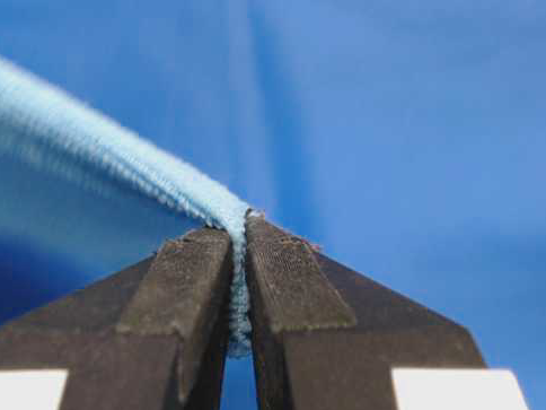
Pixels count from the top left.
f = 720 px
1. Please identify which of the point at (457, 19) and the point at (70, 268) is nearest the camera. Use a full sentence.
For the point at (457, 19) versus the point at (70, 268), closer to the camera is the point at (70, 268).
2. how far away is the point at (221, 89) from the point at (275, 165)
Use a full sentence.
The point at (221, 89) lies at a distance from the point at (275, 165) of about 4.6 cm.
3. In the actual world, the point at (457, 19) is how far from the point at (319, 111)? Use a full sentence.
The point at (457, 19) and the point at (319, 111) are 8.4 cm apart.
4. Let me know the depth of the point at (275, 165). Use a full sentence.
From the viewpoint of this photo, the point at (275, 165) is 33.4 cm away.
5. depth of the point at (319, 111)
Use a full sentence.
From where the picture was taken, the point at (319, 111) is about 34.2 cm away.
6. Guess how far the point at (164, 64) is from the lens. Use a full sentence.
The estimated depth of the point at (164, 64) from the camera is 34.6 cm.
